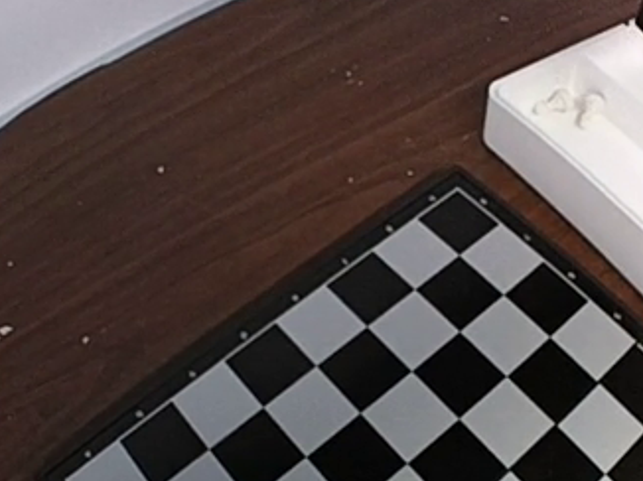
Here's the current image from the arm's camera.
Relative to the camera, the spot at column 569, row 36 sits at a depth of 46.9 cm.
Looking through the camera, the spot at column 569, row 42 is about 46.4 cm away.
From where the picture was taken, the spot at column 496, row 103 is about 37.2 cm away.
The straight-line distance between the spot at column 630, row 58 and the spot at column 24, row 109 is 44.8 cm.
The estimated depth of the spot at column 361, row 32 from the camera is 48.2 cm.
